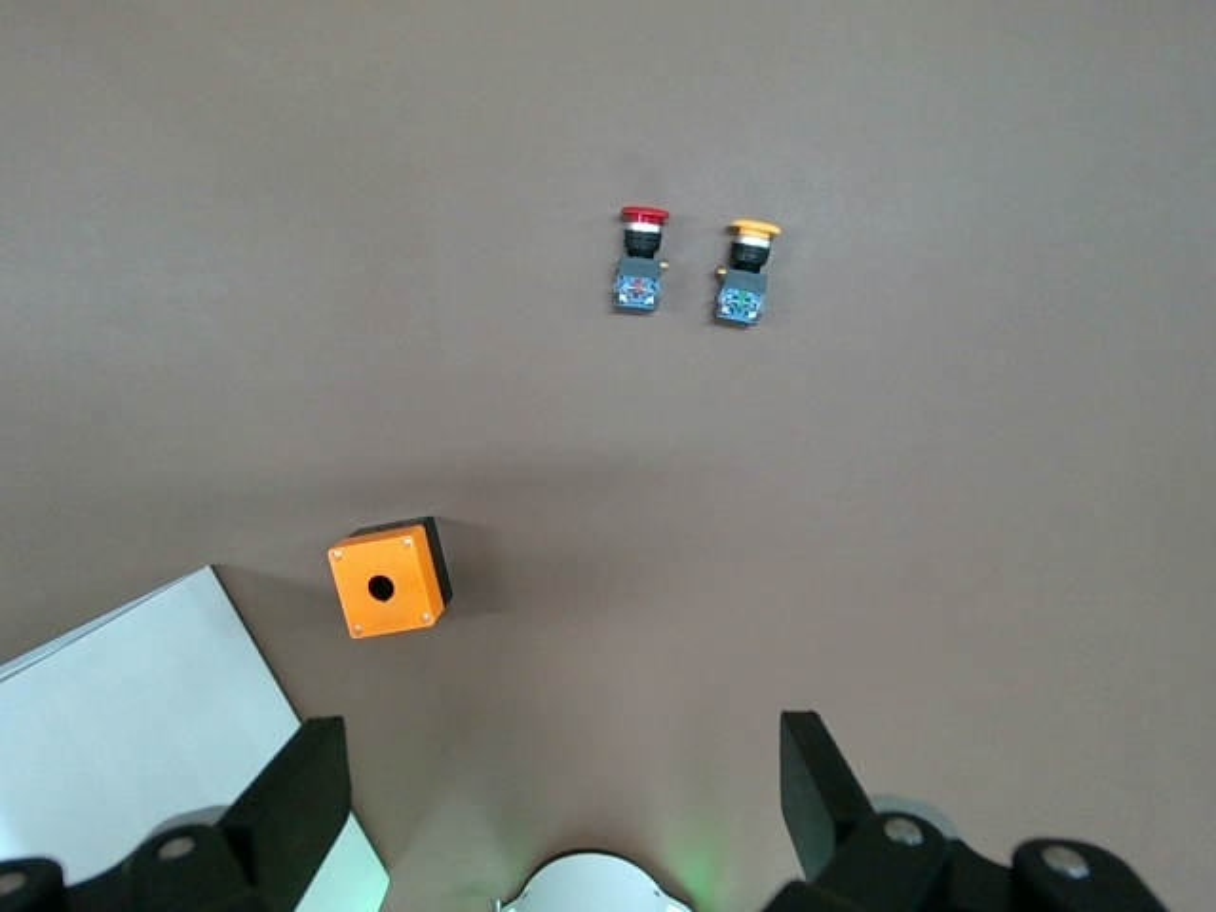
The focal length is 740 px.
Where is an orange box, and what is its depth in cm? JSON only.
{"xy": [390, 570], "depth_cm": 58.3}
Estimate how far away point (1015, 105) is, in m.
0.557
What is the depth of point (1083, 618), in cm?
63.1
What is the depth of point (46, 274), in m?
0.613
